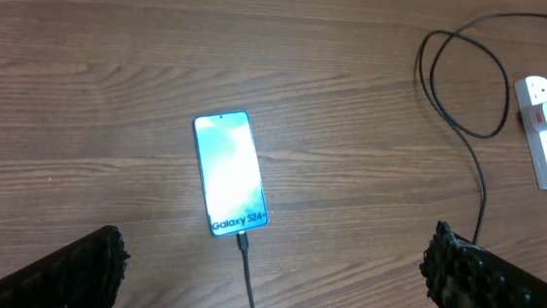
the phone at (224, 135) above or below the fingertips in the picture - Above.
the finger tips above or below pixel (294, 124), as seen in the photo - Below.
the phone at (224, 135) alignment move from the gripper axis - Left: 8 cm, down: 12 cm.
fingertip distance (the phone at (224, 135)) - 34 cm.
